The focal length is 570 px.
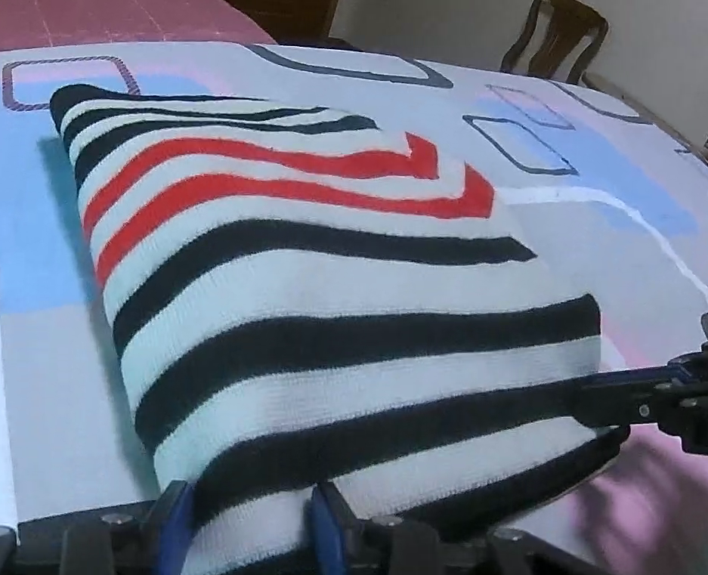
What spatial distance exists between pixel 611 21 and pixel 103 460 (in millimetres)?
2626

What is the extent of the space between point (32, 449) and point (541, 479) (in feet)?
0.626

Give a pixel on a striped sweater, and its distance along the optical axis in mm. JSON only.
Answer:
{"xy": [329, 277], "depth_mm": 204}

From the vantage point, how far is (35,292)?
0.217 m

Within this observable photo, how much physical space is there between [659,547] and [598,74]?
8.132 feet

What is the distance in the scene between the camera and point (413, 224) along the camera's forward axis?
0.262 meters

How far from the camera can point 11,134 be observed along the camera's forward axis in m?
0.316

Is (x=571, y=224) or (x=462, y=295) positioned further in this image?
(x=571, y=224)

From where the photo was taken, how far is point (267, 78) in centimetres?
51.4

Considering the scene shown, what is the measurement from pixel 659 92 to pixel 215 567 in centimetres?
247.5

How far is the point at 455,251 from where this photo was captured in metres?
0.257

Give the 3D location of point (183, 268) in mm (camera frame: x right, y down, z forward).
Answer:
(-60, -7, 191)

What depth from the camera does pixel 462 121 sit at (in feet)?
1.933

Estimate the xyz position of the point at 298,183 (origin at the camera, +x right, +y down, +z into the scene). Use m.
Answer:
(-0.024, -0.047, 0.250)

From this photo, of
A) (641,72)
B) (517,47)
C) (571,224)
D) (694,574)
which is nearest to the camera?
(694,574)

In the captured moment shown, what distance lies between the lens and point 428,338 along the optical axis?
20.8cm

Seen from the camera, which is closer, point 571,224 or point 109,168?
point 109,168

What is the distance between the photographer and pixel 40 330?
20.2cm
